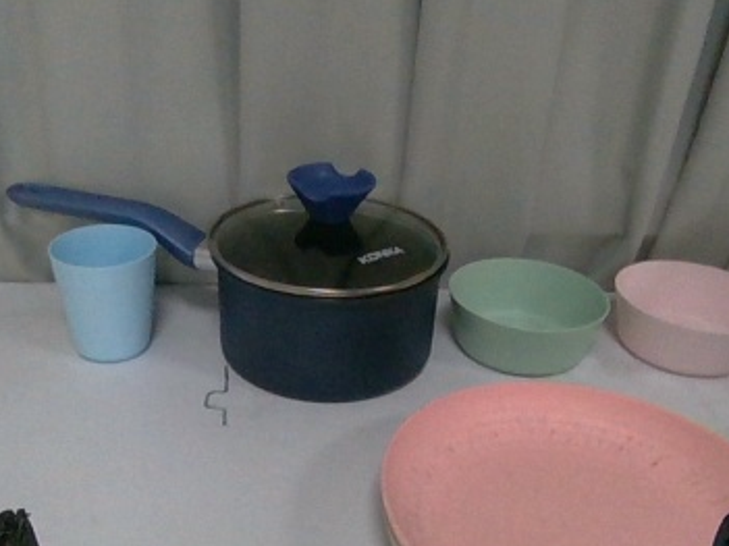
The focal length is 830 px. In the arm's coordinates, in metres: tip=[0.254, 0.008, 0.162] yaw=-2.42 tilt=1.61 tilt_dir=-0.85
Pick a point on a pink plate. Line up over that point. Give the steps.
Pink plate: pixel (584, 522)
Spot straight below the gripper: below the picture
Error right in the picture ≈ 0.170 m
Error up in the picture ≈ 0.283 m
Picture right, in the arm's axes = (cos(yaw), sin(yaw)) = (cos(-2.42), sin(-2.42)) = (-0.751, -0.661)
Picture up, in the arm's axes = (-sin(yaw), cos(yaw)) = (0.661, -0.751)
Move = error right · picture right + error up · picture up = 0.170 · (-0.751, -0.661) + 0.283 · (0.661, -0.751) = (0.059, -0.325) m
New position = tip + move = (0.254, 0.008) + (0.059, -0.325) = (0.313, -0.317) m
Length of the move = √(0.059² + (-0.325)²) = 0.330 m
Lined up before moving (within 0.02 m)? 0.330 ≥ 0.02, so no
